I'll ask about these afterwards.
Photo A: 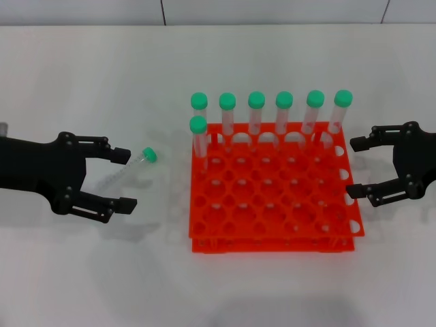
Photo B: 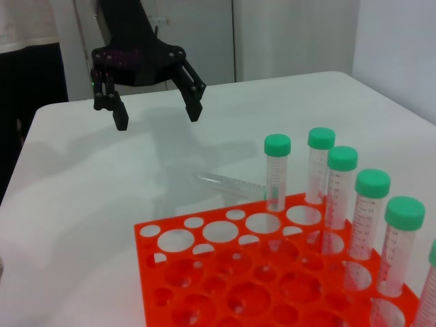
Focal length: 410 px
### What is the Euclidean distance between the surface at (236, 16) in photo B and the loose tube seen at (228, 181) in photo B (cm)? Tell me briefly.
Approximately 162.7 cm.

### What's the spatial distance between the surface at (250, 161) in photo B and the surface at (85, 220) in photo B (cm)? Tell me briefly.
Best guess: 22.6 cm.

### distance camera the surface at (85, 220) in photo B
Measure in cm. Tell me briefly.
45.2 cm, roughly.

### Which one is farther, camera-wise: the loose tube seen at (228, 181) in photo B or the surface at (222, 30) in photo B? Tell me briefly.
The surface at (222, 30) in photo B is deeper.

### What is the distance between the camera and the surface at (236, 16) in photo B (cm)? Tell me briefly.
Roughly 197.2 cm from the viewpoint.

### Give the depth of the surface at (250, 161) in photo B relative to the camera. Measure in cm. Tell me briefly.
Approximately 55.9 cm.

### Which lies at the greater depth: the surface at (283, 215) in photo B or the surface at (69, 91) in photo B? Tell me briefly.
The surface at (69, 91) in photo B is deeper.

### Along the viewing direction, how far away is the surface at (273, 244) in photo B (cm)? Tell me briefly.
Approximately 34.0 cm.

